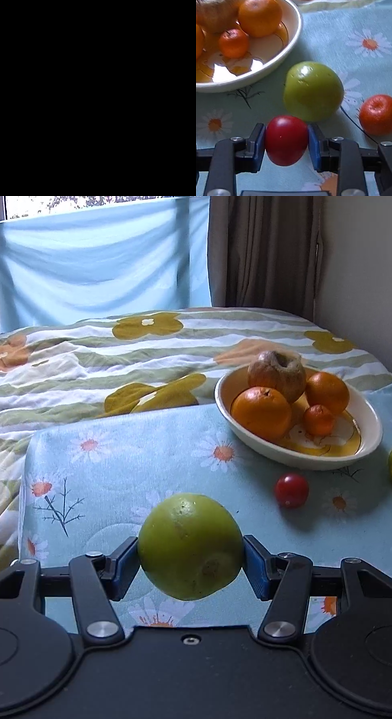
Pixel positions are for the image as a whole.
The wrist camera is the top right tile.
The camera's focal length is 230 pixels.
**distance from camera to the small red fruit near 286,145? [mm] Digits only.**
123

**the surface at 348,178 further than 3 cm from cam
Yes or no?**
Yes

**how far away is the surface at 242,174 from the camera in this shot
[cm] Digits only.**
19

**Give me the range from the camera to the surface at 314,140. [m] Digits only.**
0.11

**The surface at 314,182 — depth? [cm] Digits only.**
18

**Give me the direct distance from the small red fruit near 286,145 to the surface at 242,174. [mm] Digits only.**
90

